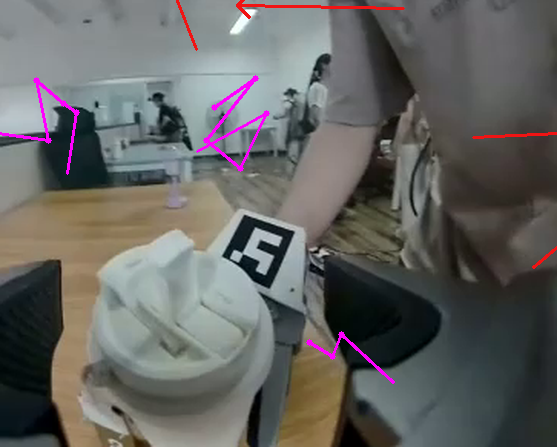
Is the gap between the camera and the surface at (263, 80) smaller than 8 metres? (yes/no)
Yes.

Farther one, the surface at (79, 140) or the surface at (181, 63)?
surface at (181, 63)

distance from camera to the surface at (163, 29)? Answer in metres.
3.38

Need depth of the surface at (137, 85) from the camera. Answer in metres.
3.59

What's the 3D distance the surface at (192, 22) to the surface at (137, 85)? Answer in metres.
1.89

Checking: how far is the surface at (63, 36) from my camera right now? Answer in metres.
2.40

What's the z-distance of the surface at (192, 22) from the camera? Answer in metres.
3.41

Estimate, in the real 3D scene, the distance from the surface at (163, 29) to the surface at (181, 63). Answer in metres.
0.93

